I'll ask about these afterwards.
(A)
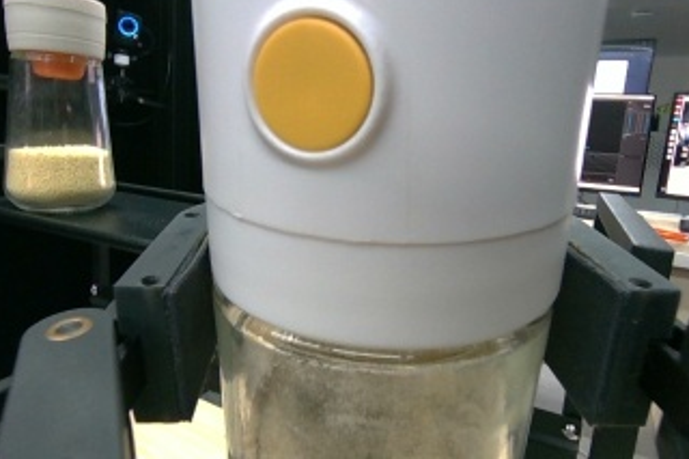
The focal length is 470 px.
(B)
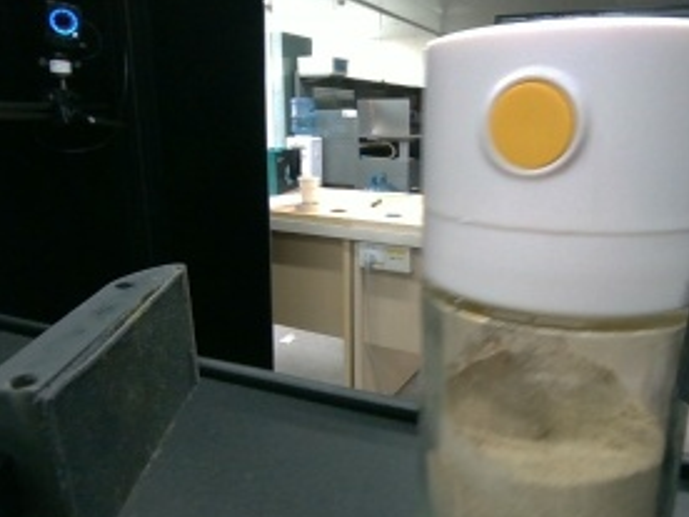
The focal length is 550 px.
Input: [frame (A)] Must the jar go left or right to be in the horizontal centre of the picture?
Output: Right
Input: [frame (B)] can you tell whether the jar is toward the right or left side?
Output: Right
